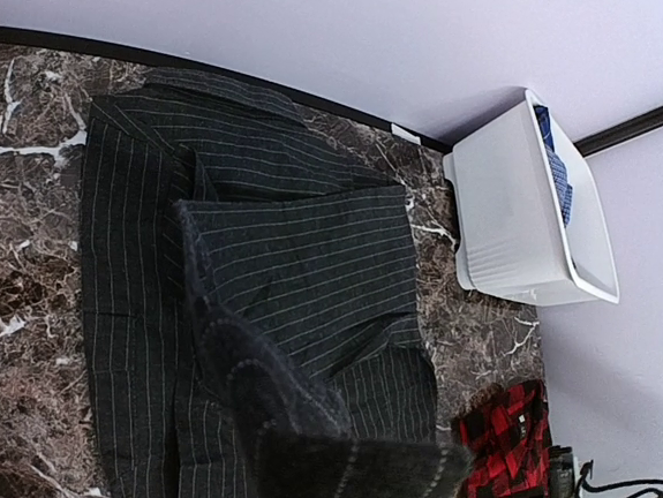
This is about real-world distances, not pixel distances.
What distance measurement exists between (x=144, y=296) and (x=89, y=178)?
0.314ft

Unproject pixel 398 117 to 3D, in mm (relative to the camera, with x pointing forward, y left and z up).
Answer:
(534, -95, 186)

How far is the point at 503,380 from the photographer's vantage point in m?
0.555

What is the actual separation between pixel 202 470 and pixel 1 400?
0.481 feet

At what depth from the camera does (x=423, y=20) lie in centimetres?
34.9

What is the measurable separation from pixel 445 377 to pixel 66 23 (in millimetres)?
562

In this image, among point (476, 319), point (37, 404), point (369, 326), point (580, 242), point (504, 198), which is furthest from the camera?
point (580, 242)

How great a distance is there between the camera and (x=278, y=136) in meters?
0.368

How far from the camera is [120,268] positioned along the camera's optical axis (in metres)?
0.248

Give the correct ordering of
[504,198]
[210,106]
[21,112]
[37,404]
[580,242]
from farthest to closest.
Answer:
[580,242] > [504,198] > [210,106] > [21,112] > [37,404]

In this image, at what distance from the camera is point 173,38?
1.057ft

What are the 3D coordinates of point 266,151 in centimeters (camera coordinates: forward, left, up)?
(35.4, 5.9, 9.0)

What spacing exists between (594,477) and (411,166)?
75.1 centimetres

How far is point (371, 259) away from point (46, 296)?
12.09 inches

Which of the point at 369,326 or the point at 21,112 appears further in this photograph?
the point at 369,326

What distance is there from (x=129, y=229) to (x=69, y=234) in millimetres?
45

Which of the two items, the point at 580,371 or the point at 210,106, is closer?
the point at 210,106

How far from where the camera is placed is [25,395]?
0.189 m

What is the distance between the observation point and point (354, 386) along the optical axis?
36.1 centimetres

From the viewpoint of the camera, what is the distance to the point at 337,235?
39.2 centimetres

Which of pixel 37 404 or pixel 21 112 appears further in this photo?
pixel 21 112

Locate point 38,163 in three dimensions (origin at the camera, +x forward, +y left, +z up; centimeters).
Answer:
(22.8, 21.2, 6.2)

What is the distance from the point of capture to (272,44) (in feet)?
1.184
